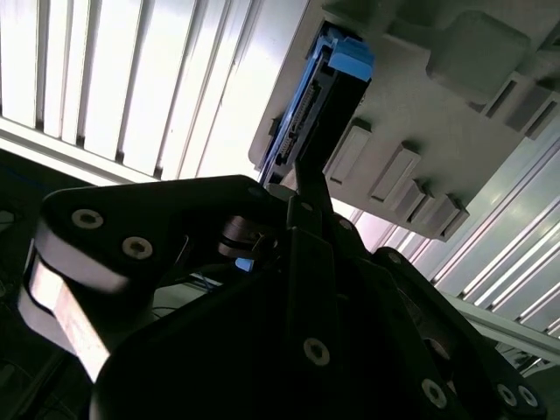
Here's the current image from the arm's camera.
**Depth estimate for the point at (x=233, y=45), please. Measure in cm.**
~27.9 cm

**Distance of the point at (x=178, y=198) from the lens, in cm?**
~10.0 cm

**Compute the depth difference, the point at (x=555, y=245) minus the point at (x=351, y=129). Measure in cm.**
~5.7 cm

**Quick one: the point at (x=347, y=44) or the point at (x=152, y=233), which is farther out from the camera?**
the point at (x=347, y=44)

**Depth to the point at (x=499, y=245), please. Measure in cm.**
~35.0 cm

